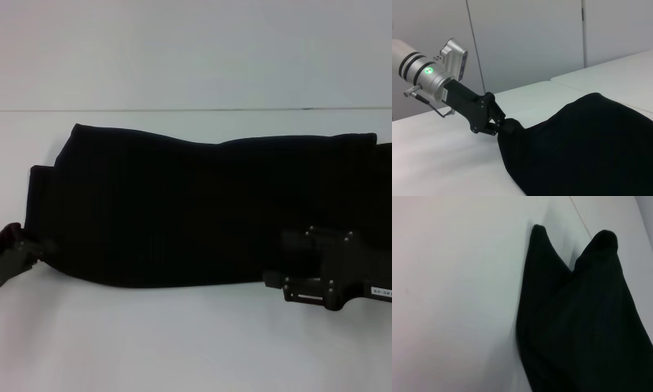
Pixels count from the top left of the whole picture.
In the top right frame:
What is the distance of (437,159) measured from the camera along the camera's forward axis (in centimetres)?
45.5

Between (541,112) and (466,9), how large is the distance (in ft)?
1.325

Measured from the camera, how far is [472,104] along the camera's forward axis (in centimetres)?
41.3

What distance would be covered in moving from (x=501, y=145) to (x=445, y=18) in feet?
1.561

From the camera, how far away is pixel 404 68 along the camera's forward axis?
1.332 feet

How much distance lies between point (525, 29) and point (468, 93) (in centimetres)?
48.8

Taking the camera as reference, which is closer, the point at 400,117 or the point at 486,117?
the point at 486,117

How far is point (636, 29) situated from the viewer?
3.295 ft

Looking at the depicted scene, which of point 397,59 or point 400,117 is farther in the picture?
point 400,117

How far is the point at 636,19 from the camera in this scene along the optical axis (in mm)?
992

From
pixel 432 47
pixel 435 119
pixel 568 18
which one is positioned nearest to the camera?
pixel 435 119

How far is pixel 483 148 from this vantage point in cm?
46.5

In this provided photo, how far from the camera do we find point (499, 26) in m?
0.801

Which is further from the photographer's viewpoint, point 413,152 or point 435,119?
point 435,119

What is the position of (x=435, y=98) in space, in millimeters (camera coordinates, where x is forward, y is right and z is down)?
(411, -149, -1)

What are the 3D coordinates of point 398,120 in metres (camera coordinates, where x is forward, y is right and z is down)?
(0.673, -0.341, 0.059)

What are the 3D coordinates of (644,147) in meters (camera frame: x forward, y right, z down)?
(0.387, 0.185, 0.076)

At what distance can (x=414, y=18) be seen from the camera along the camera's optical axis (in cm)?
71.4

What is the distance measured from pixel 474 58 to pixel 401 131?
12.65 inches

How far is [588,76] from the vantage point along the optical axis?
2.689 feet

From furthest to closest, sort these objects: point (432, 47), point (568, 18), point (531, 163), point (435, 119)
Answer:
point (568, 18), point (432, 47), point (435, 119), point (531, 163)

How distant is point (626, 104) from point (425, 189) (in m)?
0.434

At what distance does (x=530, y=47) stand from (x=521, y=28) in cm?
7.3
